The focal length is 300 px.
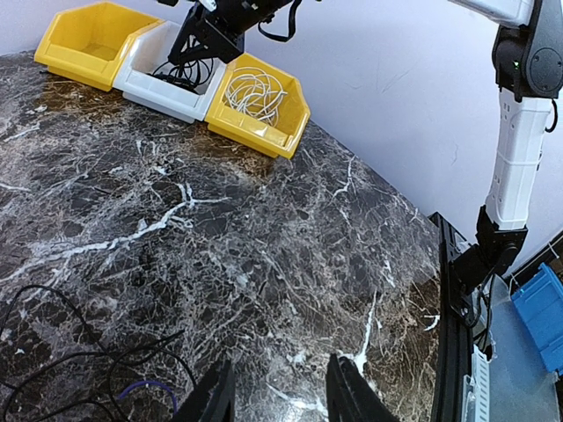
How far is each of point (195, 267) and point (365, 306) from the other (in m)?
0.183

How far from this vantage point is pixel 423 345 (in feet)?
0.992

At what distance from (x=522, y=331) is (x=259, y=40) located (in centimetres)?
89.1

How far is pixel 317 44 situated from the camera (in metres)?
0.577

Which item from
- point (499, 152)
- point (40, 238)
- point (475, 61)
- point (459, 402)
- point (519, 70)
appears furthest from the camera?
point (475, 61)

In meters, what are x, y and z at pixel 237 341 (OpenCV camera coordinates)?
(-0.027, 0.095, 0.209)

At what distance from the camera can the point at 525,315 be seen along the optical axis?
1.572 ft

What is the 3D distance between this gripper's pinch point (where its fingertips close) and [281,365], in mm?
134

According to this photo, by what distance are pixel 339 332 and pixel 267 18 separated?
33.9 cm

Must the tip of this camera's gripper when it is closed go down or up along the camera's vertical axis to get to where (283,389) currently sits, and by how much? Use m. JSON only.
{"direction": "down", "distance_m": 0.077}

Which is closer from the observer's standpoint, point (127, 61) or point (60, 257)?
point (60, 257)

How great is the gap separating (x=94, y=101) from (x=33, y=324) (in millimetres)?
271

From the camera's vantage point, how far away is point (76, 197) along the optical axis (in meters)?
0.215

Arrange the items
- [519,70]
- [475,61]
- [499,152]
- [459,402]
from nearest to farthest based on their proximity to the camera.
[519,70], [459,402], [499,152], [475,61]

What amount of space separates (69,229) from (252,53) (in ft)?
1.971

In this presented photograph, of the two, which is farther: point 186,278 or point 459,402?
point 459,402

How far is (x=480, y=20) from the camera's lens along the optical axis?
1.354ft

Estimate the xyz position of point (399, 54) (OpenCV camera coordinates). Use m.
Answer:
(0.254, -0.321, 0.518)

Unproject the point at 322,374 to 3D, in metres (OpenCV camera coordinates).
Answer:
(0.039, 0.132, 0.221)

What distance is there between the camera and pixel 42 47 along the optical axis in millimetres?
251

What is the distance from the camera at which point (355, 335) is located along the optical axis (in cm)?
26.6

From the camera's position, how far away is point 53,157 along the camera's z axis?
8.81 inches

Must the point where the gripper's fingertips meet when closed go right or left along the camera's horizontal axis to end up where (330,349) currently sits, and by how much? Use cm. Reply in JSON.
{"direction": "right", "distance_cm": 4.6}

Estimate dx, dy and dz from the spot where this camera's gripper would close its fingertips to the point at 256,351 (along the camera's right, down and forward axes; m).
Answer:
(-0.016, 0.050, 0.117)

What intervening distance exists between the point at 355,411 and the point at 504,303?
2.196 ft

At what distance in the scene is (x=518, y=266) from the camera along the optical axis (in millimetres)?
592

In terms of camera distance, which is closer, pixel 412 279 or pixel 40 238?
pixel 40 238
